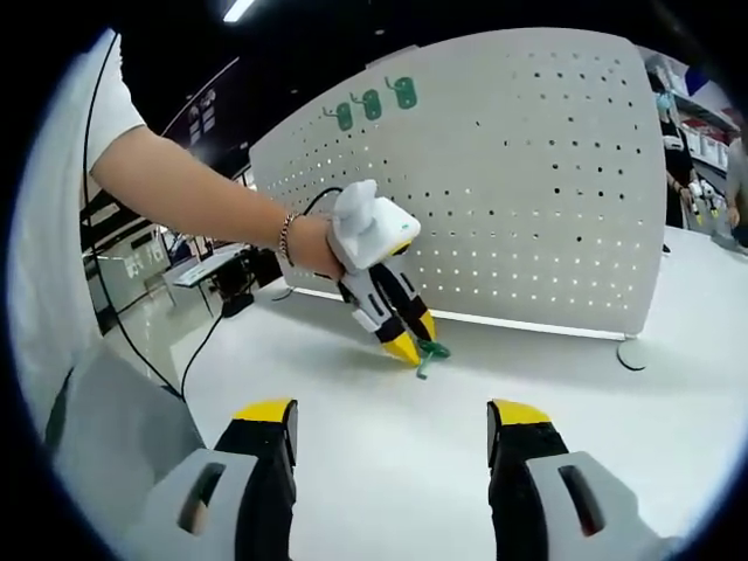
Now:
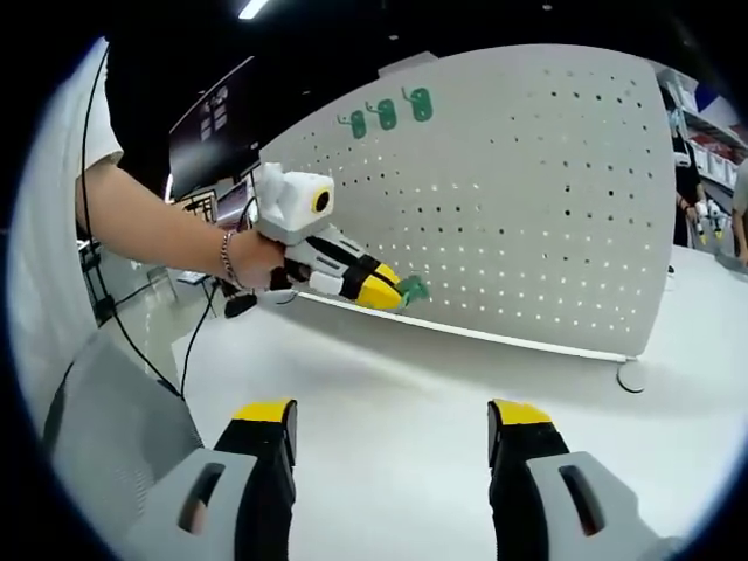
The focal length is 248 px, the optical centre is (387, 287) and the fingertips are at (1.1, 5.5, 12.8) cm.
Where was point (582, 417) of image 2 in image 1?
[583, 397]
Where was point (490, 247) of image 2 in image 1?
[480, 229]
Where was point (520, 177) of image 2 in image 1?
[507, 158]
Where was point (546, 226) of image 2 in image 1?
[535, 205]
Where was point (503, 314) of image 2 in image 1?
[497, 297]
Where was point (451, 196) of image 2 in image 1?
[439, 181]
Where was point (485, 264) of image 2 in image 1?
[477, 247]
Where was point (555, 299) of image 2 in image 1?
[550, 279]
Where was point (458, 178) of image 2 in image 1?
[445, 163]
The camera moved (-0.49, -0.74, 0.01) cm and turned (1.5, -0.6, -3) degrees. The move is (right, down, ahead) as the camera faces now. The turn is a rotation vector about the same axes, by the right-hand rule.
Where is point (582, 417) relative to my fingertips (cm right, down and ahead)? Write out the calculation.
In image 1: (583, 397)
Lens distortion: too large to triangulate
Estimated depth: about 16.7 cm
Right of the camera: about 19.9 cm
Down from the camera: about 13.3 cm
Offset = (right, down, depth) - fingertips = (19.9, 13.3, 16.7) - (1.1, 5.5, 12.8) = (18.8, 7.8, 3.9) cm
Between the fingers? no
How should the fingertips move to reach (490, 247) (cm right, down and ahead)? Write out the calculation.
In image 1: (480, 229)
Lens distortion: small
Without the rotation = (480, 229) rotated by (-1.5, 0.6, 3) degrees = (485, 241)
Disparity in y = 241 - 247 = -6 px, too small to triangulate
Estimated depth: about 27.2 cm
Right of the camera: about 12.1 cm
Down from the camera: about -4.8 cm
Offset = (right, down, depth) - fingertips = (12.1, -4.8, 27.2) - (1.1, 5.5, 12.8) = (11.0, -10.3, 14.4) cm
Between the fingers? no
